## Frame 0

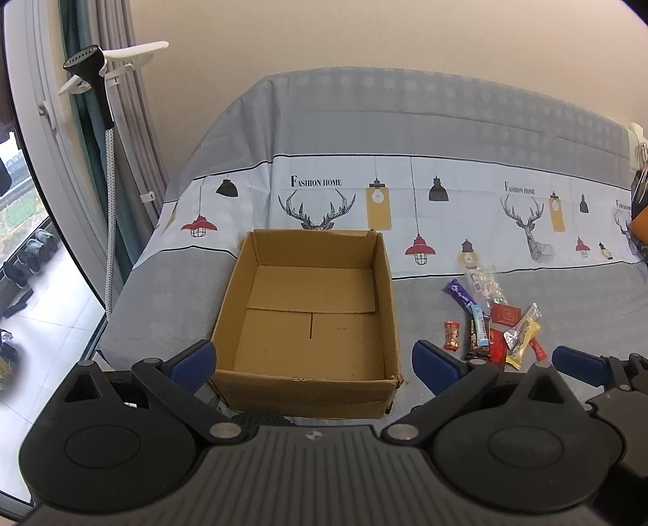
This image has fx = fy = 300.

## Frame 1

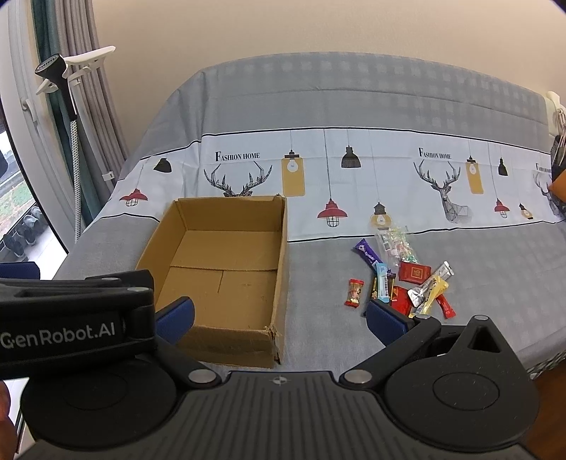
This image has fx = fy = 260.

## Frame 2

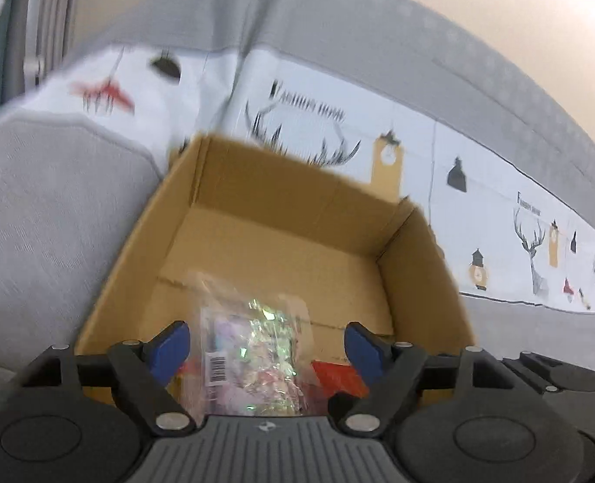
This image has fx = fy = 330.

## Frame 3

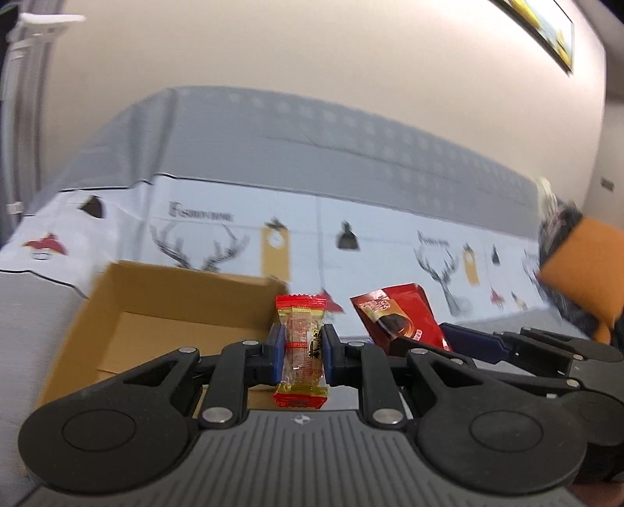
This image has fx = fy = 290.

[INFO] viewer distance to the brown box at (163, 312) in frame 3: 43.9 cm
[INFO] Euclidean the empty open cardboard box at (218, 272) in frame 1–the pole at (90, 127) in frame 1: 76.1 cm
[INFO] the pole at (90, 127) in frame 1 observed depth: 71.9 cm
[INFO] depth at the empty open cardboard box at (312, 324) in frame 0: 59.1 cm
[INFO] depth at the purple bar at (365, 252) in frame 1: 60.7 cm
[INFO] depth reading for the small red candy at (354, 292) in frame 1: 54.2 cm
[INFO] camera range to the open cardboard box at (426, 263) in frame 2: 35.1 cm
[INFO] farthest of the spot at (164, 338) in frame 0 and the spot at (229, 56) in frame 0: The spot at (229, 56) in frame 0
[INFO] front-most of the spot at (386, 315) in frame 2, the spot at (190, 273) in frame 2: The spot at (190, 273) in frame 2
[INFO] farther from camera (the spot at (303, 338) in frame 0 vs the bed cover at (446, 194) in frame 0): The bed cover at (446, 194) in frame 0
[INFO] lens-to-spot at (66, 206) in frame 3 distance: 40.3 cm
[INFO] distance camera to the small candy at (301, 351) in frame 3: 14.4 cm
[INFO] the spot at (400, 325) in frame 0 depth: 61.3 cm
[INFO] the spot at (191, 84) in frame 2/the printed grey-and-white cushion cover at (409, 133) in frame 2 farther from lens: The printed grey-and-white cushion cover at (409, 133) in frame 2
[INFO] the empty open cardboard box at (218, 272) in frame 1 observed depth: 58.4 cm
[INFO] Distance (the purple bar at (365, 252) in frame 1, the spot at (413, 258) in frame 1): 12.6 cm
